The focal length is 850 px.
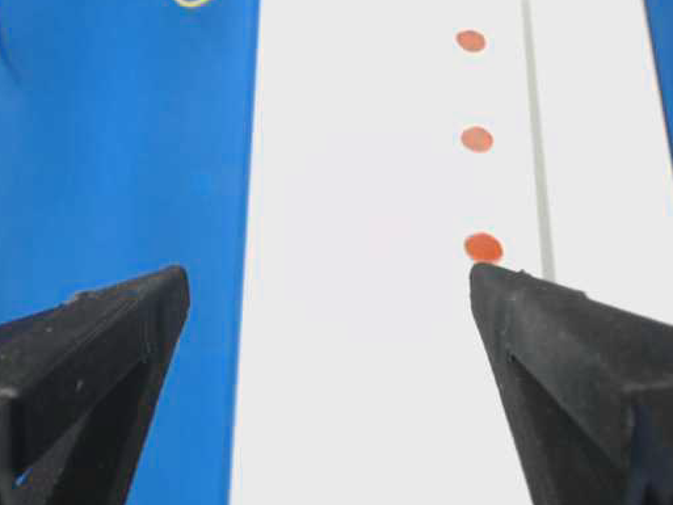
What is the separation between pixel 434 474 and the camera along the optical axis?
1.195 feet

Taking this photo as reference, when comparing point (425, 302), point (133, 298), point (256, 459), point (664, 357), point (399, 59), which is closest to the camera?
point (664, 357)

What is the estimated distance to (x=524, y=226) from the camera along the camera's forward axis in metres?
0.42

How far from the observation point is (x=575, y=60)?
0.46 m

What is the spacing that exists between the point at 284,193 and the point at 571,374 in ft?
1.04

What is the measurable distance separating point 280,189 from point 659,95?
215 mm

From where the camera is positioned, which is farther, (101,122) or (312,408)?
(101,122)

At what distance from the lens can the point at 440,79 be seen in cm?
44.9

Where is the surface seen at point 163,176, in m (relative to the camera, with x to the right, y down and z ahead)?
(-0.084, -0.037, 0.414)

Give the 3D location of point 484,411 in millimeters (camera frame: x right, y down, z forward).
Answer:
(66, 70, 378)

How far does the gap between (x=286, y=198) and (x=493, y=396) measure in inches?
5.30

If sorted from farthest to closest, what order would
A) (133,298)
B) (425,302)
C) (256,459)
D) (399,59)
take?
(399,59)
(425,302)
(256,459)
(133,298)

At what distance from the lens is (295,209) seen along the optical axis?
410 mm

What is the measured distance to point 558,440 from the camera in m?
0.12

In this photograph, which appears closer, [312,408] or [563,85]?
[312,408]

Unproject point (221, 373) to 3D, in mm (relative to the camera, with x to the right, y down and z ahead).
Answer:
(-51, 54, 380)

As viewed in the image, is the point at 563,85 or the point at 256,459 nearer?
the point at 256,459

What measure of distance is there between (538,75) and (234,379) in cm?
22.9

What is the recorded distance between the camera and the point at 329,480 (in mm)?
359

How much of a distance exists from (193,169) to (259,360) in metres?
0.10

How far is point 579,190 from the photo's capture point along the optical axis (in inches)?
16.90

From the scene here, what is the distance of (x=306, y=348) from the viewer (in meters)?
0.38

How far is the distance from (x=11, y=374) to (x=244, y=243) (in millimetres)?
316
